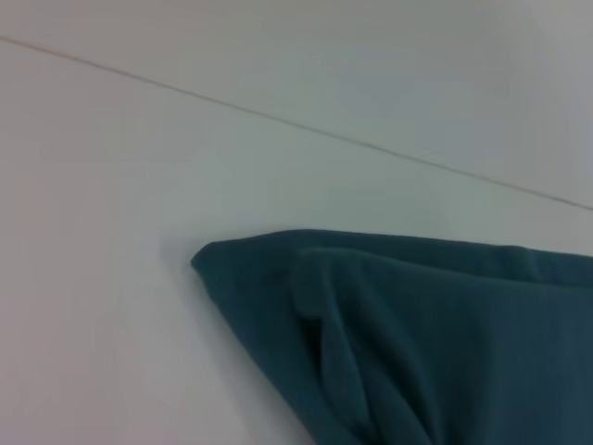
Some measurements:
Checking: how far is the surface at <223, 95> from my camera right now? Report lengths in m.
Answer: approximately 0.311 m
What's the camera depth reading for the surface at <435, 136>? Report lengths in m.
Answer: approximately 0.374 m
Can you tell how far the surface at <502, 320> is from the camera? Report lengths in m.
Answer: approximately 0.279 m
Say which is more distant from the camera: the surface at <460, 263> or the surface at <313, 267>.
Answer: the surface at <460, 263>
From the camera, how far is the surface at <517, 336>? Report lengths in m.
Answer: approximately 0.277 m
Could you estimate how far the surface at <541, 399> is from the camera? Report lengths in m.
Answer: approximately 0.260 m
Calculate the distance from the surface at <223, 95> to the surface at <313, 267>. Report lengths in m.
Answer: approximately 0.122 m
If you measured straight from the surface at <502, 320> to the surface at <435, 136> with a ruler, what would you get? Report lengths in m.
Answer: approximately 0.143 m
